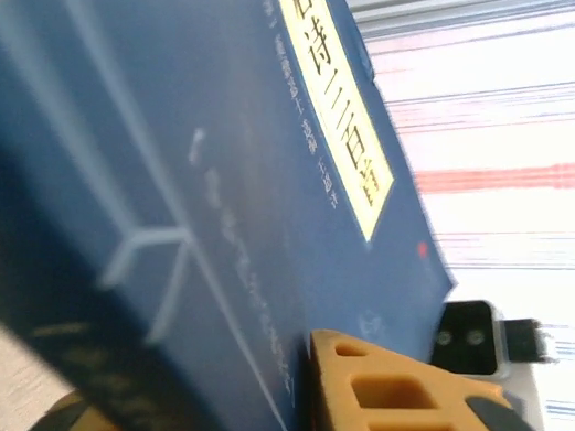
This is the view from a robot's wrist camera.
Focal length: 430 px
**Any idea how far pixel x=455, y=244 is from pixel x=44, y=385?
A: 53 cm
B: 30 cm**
A

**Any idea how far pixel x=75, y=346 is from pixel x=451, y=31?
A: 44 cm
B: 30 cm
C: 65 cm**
C

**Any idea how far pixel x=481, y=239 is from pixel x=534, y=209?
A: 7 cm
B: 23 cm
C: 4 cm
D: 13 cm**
A

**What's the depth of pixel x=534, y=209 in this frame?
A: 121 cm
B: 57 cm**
B

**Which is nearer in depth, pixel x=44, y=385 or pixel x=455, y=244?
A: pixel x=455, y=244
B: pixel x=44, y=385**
B

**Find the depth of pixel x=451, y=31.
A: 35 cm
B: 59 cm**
B

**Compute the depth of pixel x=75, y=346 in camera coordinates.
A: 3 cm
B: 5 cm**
B

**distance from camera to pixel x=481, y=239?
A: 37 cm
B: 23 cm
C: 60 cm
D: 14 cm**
C

